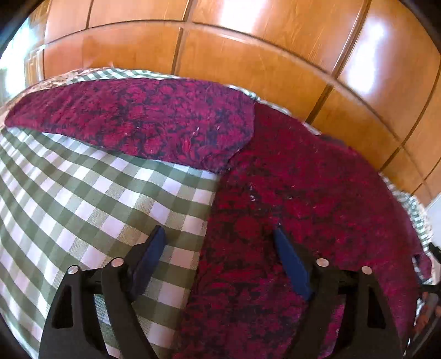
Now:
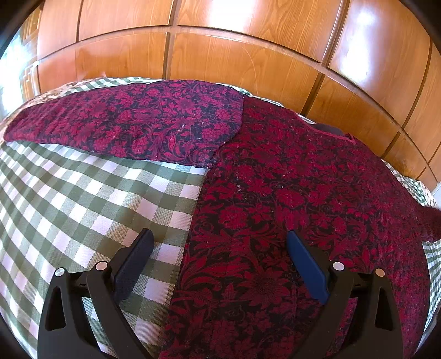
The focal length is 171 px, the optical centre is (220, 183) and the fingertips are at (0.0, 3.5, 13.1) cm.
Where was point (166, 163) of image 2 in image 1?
[178, 166]
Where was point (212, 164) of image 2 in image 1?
[225, 171]
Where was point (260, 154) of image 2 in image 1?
[271, 164]
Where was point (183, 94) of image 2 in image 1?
[197, 95]
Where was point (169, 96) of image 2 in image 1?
[182, 95]
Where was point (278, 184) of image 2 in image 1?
[288, 195]
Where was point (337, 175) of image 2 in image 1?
[340, 189]
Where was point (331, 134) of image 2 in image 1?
[334, 147]
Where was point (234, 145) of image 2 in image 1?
[248, 154]
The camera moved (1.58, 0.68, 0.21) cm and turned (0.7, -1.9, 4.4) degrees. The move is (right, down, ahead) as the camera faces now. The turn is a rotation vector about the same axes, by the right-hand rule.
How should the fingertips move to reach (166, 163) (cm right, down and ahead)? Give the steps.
Same point in image 1: (178, 166)
Lens distortion: small
Without the rotation = (178, 166) rotated by (-0.7, 1.9, -4.4) degrees = (183, 171)
Disparity in x = 183 − 166 = 17 px
Pixels from centre = 183 − 220 = -37 px
Depth = (focal length × move right − pixels from centre × move ahead) ÷ disparity = (171 × 1.58 − (-37) × 0.21) ÷ 17 = (270.18 − (-7.77)) ÷ 17 = 277.95 ÷ 17 = 16.3 cm
Right of the camera ≈ -5.4 cm
Down from the camera ≈ -2.0 cm
Offset = (right, down, depth) − fingertips = (-5.4, -2.0, 16.3) − (0.0, 3.5, 13.1) = (-5.4, -5.5, 3.2) cm
Between the fingers? no
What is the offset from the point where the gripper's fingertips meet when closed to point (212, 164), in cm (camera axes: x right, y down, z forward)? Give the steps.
Same point in image 1: (225, 171)
Lens distortion: small
Without the rotation = (225, 171) rotated by (-0.7, 1.9, -4.4) degrees = (230, 173)
Disparity in x = 230 − 212 = 18 px
Pixels from centre = 230 − 220 = 10 px
Depth = (focal length × move right − pixels from centre × move ahead) ÷ disparity = (171 × 1.58 − 10 × 0.21) ÷ 18 = (270.18 − 2.1) ÷ 18 = 268.08 ÷ 18 = 14.9 cm
Right of the camera = (x − centre x) × depth ÷ focal length = (212 − 220) × 14.9 ÷ 171 = -0.7 cm
Down from the camera = (y − centre y) × depth ÷ focal length = (164 − 183) × 14.9 ÷ 171 = -1.7 cm
Offset = (right, down, depth) − fingertips = (-0.7, -1.7, 14.9) − (0.0, 3.5, 13.1) = (-0.7, -5.2, 1.8) cm
Between the fingers? no
